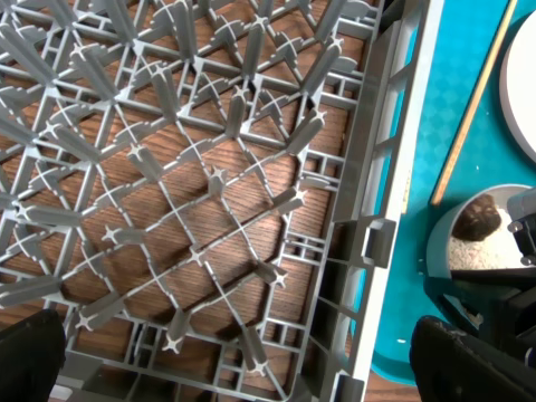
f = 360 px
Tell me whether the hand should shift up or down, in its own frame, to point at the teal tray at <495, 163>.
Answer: To aim directly at the teal tray at <495, 163>, the end effector must shift, in its own frame, down.
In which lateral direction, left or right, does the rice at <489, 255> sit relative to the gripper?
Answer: Right, I think.
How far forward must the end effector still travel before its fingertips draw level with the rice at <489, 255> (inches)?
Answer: Roughly 7.5 inches.
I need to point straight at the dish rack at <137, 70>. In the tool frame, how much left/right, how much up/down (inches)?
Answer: The gripper should go 3.3 inches left and 1.5 inches up.
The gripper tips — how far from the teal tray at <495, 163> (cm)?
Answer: Around 34.1 centimeters to the teal tray at <495, 163>.
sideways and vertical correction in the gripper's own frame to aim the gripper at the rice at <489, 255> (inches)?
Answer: The alignment correction needed for the rice at <489, 255> in the tool frame is 8.6 inches right and 4.2 inches down.
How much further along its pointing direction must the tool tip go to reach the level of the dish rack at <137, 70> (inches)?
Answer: 9.8 inches.
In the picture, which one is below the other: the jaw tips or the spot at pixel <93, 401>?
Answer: The spot at pixel <93, 401> appears below the jaw tips in the picture.
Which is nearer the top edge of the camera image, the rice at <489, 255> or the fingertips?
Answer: The rice at <489, 255> is closer to the top edge than the fingertips.
